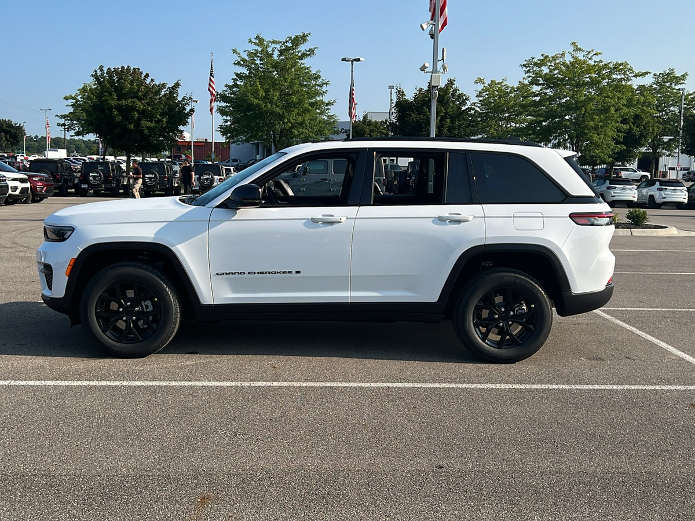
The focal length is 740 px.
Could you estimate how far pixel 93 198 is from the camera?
32.9 metres

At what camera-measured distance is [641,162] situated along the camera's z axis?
3090 inches

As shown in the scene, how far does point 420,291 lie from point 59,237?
2996 millimetres

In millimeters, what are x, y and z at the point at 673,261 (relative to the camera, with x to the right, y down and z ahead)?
(5784, 26, 13358)

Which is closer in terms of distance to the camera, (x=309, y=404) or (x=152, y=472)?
(x=152, y=472)

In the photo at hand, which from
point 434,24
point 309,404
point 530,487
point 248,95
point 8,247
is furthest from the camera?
point 248,95

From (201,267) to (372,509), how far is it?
2922 millimetres

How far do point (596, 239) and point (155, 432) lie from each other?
383 cm

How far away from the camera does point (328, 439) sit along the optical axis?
174 inches

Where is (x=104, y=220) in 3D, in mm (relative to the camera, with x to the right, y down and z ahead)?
(-1957, -324, 5890)

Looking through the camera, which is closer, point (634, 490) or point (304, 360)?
point (634, 490)

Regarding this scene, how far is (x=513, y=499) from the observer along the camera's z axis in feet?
12.2

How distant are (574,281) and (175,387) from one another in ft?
10.9

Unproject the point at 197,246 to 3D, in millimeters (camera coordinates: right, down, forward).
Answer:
(-1206, -110, 5915)

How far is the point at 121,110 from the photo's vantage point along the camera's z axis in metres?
40.9

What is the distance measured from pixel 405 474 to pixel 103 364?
2.99m

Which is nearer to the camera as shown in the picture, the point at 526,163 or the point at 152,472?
the point at 152,472

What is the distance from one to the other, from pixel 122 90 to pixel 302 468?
40.4 m

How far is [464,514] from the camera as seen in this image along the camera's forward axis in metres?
3.54

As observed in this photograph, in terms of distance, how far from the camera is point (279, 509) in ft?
11.6

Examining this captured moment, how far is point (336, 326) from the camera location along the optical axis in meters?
7.49

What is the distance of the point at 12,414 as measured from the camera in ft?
15.4

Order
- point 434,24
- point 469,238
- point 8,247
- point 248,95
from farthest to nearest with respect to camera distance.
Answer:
point 248,95 > point 434,24 > point 8,247 > point 469,238
